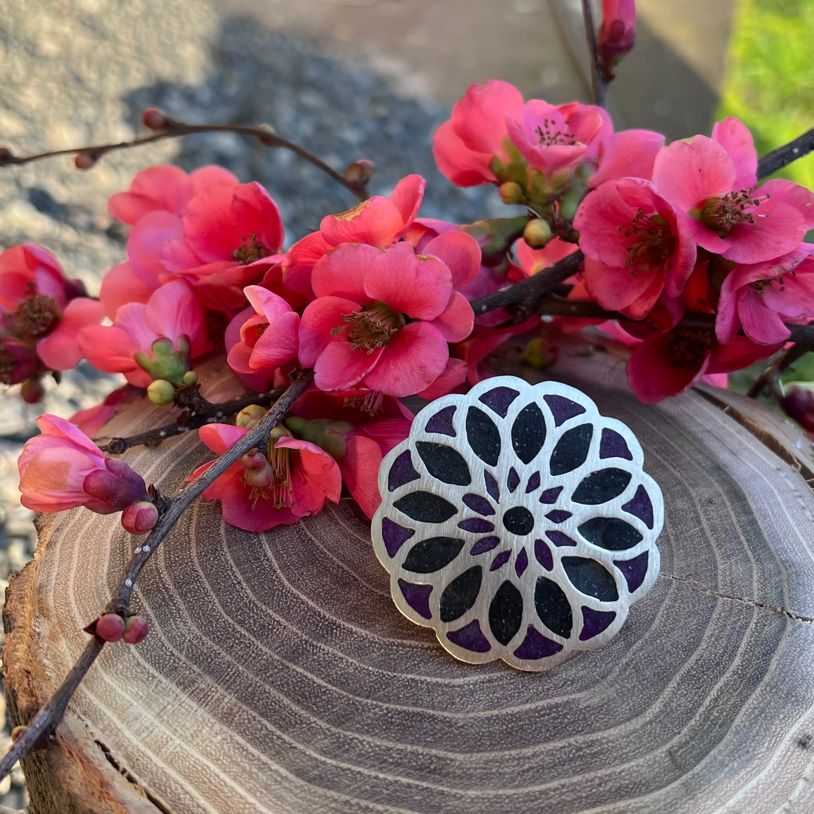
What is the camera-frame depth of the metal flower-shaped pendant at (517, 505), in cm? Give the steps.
Edge pixels: (517, 377), (517, 669)
True size across the line of sight ≈ 5.4 cm
Size in the image = 669 - 377 = 292 px
Focal length ≈ 800 px
Distance from the camera = focal length * true size / size in the image = 800 * 5.4 / 292 = 14.8 cm
